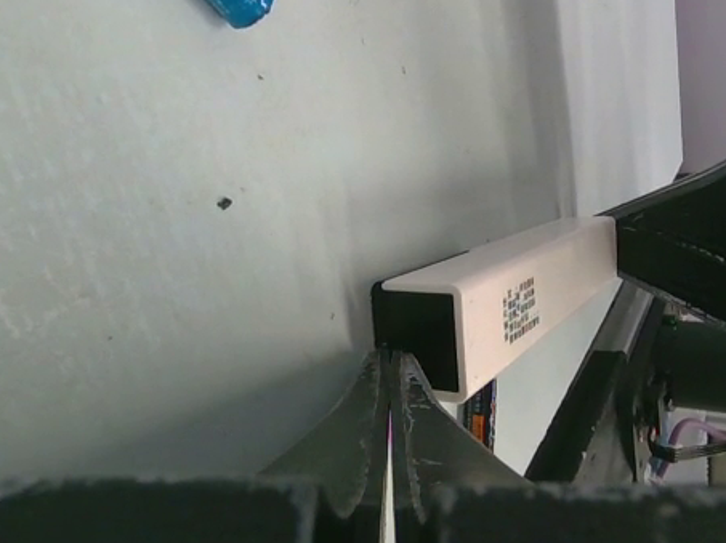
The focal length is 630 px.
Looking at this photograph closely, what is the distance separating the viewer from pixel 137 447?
0.104m

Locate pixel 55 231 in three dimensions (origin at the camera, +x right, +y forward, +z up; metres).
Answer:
(-0.044, 0.092, 0.006)

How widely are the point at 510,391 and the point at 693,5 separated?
1.719ft

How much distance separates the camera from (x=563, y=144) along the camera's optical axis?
0.944 feet

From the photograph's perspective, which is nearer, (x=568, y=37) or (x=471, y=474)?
(x=471, y=474)

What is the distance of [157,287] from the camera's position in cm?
10.7

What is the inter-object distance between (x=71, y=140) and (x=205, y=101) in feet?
0.090

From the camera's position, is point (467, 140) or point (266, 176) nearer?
point (266, 176)

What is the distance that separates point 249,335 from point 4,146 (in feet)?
0.180

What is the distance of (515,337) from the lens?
6.72 inches

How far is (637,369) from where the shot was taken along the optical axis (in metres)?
0.399

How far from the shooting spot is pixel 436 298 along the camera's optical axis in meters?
0.146

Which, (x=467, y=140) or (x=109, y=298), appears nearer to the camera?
(x=109, y=298)

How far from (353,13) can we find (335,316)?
7.3cm

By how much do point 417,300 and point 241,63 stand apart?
0.065 meters

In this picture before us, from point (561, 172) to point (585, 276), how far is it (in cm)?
7.6

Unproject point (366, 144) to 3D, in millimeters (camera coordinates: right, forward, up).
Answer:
(1, 156, 32)

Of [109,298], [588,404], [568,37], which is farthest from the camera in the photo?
[588,404]

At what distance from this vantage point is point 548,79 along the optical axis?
10.57 inches

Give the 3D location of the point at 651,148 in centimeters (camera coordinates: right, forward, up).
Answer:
(22.2, 46.8, 9.5)

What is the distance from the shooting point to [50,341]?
92 millimetres

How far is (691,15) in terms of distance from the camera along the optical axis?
583 mm

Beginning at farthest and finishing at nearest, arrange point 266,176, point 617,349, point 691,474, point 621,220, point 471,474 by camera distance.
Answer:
point 691,474
point 617,349
point 621,220
point 266,176
point 471,474
